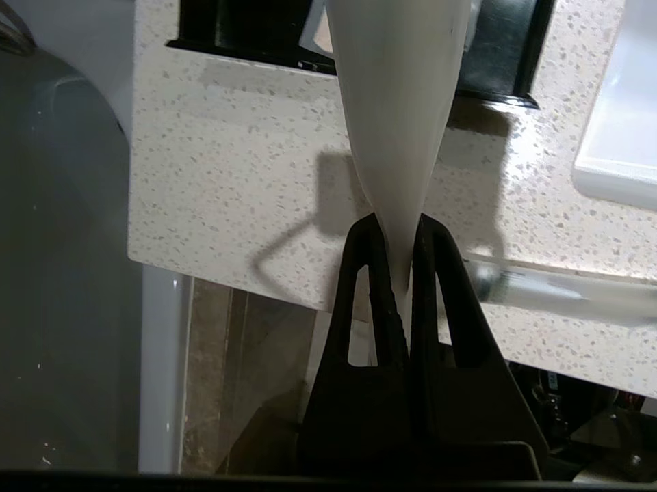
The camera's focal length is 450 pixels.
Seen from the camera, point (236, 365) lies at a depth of 0.797 meters.
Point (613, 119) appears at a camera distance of 0.266 meters.
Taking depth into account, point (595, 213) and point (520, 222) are 0.047 meters apart.
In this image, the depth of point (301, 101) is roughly 0.310 meters.
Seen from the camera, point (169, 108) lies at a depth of 0.337 meters.
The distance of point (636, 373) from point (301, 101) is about 0.305 meters.
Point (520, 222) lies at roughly 0.293 meters from the camera.
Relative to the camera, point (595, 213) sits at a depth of 0.279 meters.
